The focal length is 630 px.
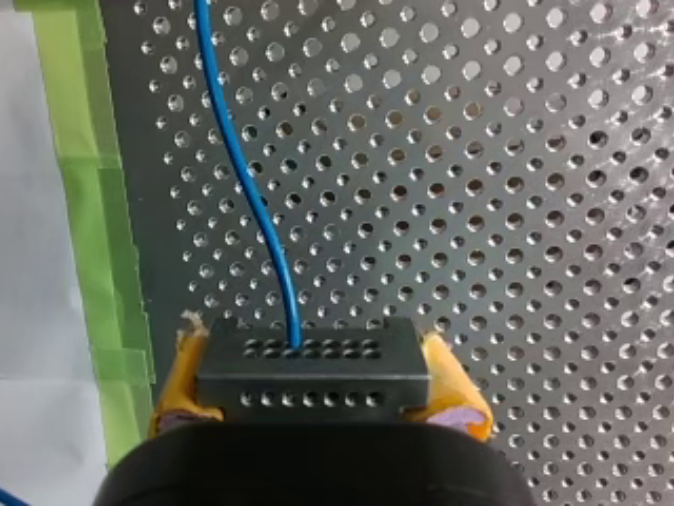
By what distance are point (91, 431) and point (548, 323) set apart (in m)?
0.315

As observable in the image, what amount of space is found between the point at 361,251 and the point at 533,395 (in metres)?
0.137

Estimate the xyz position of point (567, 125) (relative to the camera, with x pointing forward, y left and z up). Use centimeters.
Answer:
(33.2, -11.7, 6.4)

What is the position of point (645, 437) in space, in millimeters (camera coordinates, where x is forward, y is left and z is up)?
(384, -182, -109)

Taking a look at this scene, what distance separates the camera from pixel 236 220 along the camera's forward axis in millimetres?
372

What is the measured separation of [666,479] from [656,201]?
17.5cm

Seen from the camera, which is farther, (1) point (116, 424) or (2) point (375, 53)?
(1) point (116, 424)

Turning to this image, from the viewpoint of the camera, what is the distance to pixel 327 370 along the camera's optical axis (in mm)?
107

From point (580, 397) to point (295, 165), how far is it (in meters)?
0.215

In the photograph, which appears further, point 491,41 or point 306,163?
point 306,163

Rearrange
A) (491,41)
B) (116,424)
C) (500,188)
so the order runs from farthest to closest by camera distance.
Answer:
1. (116,424)
2. (500,188)
3. (491,41)

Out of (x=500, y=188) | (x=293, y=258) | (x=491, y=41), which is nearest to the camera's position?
(x=491, y=41)

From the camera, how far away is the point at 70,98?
36.0 centimetres

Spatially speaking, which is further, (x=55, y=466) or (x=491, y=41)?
(x=55, y=466)

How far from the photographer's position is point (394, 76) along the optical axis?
0.336 metres

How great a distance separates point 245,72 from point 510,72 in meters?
0.138

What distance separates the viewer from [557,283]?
0.363 m

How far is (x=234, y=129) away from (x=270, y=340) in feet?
0.829

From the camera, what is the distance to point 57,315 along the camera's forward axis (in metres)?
0.414

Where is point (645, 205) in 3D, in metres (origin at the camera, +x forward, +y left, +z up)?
(0.341, -0.160, 0.024)

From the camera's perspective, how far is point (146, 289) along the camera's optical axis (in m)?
0.395

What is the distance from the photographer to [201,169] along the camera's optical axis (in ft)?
1.195

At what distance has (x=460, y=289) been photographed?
368 millimetres
